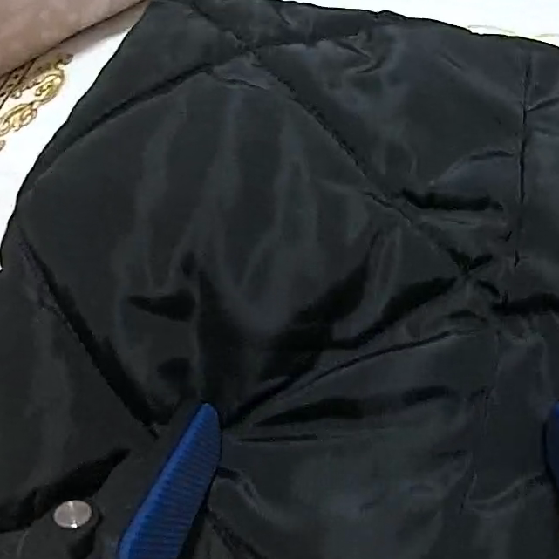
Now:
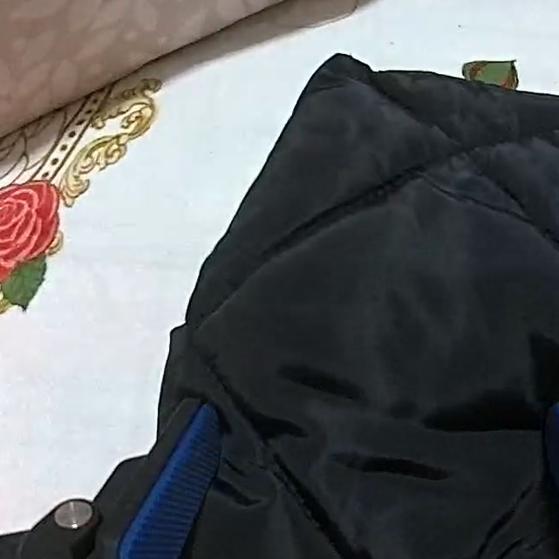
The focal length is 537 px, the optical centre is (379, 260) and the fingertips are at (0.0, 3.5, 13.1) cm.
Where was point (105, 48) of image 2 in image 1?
[23, 27]
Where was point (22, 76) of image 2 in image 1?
out of view
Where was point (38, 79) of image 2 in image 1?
out of view
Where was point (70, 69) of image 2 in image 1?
out of view
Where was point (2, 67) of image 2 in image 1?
out of view
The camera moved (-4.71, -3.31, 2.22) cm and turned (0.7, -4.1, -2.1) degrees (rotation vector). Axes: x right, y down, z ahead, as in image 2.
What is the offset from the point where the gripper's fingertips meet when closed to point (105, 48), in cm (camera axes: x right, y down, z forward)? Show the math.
Same point in image 1: (23, 27)
Lens distortion: too large to triangulate
Depth by eye ≈ 25.1 cm
Right of the camera ≈ -15.1 cm
Down from the camera ≈ -11.7 cm
From the fingertips = (right, down, depth) − fingertips = (-15.1, -11.7, 25.1) − (0.0, 3.5, 13.1) = (-15.1, -15.2, 12.0) cm
Between the fingers? no
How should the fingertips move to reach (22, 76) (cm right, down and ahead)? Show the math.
Same point in image 1: out of view, so can't triangulate
Depth by eye ≈ 22.7 cm
Right of the camera ≈ -19.0 cm
Down from the camera ≈ -9.8 cm
From the fingertips = (right, down, depth) − fingertips = (-19.0, -9.8, 22.7) − (0.0, 3.5, 13.1) = (-19.0, -13.3, 9.6) cm
Between the fingers? no
